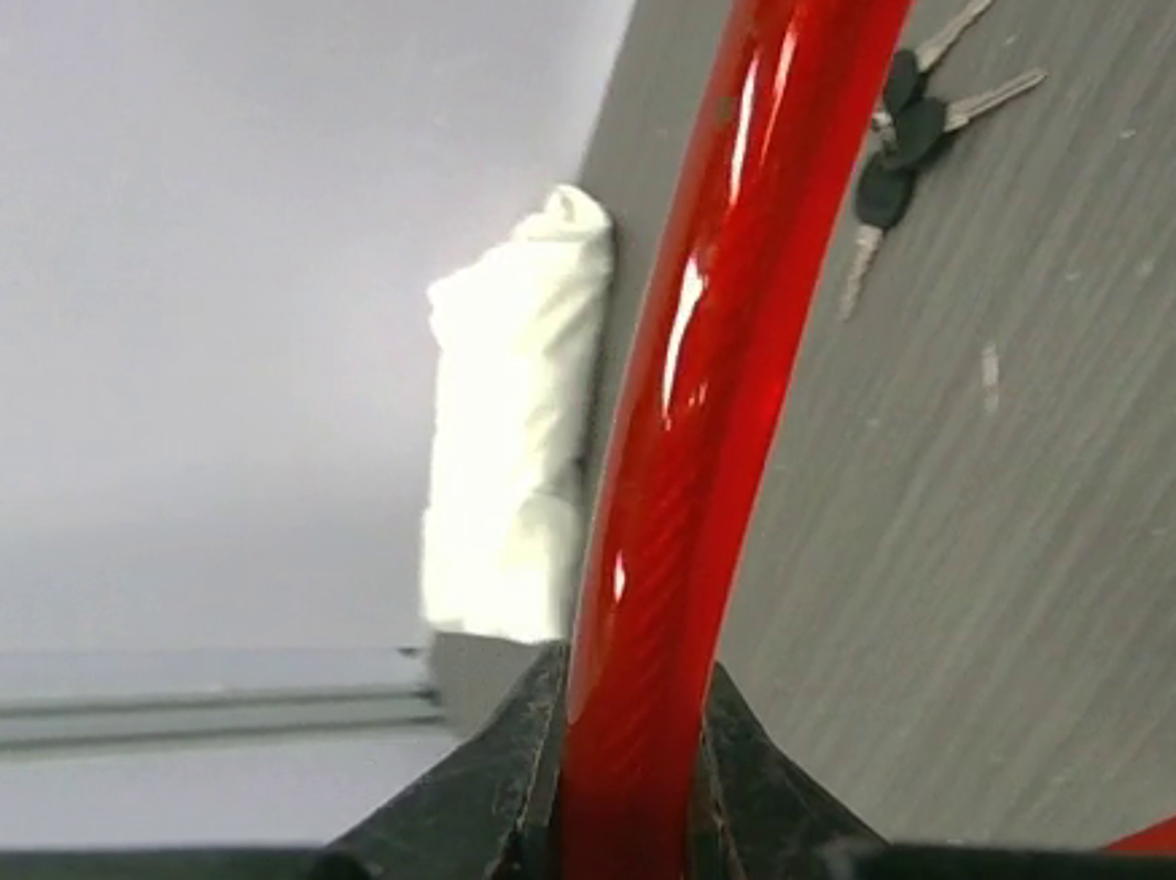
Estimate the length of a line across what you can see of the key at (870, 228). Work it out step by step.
Actual span ≈ 5.9 cm
Edge pixels: (840, 321), (891, 168)
Span in pixels = √((891 − 840)² + (321 − 168)²) = 161 px
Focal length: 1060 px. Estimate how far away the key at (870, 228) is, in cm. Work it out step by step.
Distance from the camera = focal length × actual span ÷ span in pixels = 1060 × 5.9 ÷ 161 = 38.8 cm
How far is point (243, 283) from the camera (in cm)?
58.9
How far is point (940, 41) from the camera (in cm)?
37.3
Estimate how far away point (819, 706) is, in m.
0.42
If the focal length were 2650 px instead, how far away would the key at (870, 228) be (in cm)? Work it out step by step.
Distance from the camera = focal length × actual span ÷ span in pixels = 2650 × 5.9 ÷ 161 = 97.1 cm
